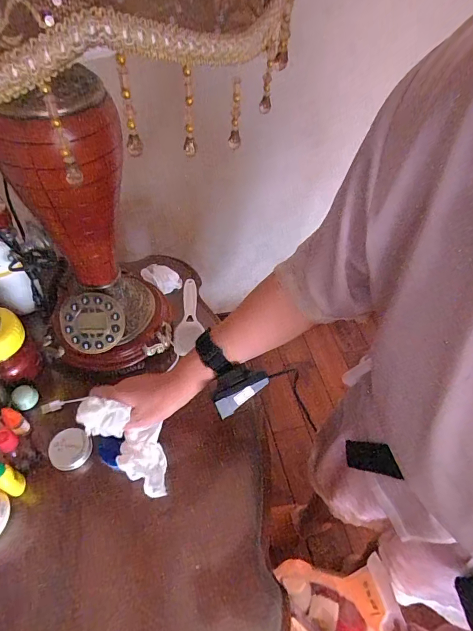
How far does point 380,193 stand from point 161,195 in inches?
30.60

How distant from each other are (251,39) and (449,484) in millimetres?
331

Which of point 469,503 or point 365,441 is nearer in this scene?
point 469,503

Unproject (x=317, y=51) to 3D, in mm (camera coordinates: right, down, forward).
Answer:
(168, -550, 784)

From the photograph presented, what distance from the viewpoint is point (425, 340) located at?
26.5cm

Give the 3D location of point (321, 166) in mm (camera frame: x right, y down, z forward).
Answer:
(253, -444, 1121)

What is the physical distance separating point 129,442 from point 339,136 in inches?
38.71

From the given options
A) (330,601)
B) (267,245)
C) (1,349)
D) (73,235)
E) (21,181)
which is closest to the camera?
(21,181)

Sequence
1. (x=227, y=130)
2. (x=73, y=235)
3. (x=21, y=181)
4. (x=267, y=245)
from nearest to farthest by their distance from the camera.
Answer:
(x=21, y=181) < (x=73, y=235) < (x=227, y=130) < (x=267, y=245)

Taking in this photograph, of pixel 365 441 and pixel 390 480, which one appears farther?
pixel 365 441

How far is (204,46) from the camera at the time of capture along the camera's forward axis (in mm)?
198

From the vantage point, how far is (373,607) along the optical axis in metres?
0.468

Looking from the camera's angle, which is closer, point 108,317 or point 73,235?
point 73,235

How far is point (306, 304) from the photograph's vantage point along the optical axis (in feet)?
1.347

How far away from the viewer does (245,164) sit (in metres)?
0.972

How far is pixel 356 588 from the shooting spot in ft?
1.626

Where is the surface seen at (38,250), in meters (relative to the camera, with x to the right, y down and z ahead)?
(-0.277, -0.091, 0.526)

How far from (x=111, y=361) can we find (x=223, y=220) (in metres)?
0.687

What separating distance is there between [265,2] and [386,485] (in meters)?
0.432

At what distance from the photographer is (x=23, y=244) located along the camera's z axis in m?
0.515

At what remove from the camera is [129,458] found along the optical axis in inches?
17.80

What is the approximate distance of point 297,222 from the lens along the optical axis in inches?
50.21

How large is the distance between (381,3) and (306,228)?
2.060 feet
